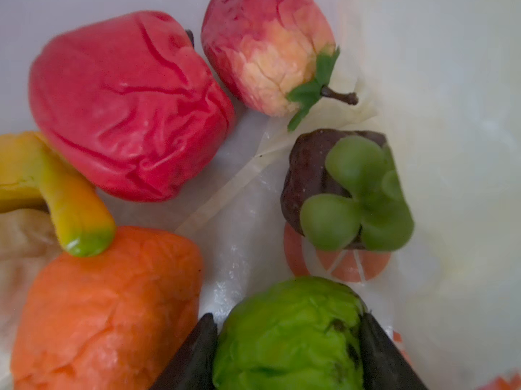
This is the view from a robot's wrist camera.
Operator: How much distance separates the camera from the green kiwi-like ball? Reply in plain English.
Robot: Seen from the camera, the green kiwi-like ball lies at a depth of 2.7 inches.
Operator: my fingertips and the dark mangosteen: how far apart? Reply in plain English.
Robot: The dark mangosteen sits 2.2 inches from the gripper's fingertips.
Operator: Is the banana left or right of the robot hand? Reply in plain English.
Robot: Relative to my fingers, the banana is on my left.
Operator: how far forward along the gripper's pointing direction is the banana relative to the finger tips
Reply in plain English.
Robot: Counting only the direction the gripper points, the banana is ahead of the jaw tips by 1.0 inches.
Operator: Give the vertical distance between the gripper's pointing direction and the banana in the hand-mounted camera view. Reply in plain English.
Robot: From the hand camera's perspective, the banana is offset from the gripper centerline by 1.8 inches up.
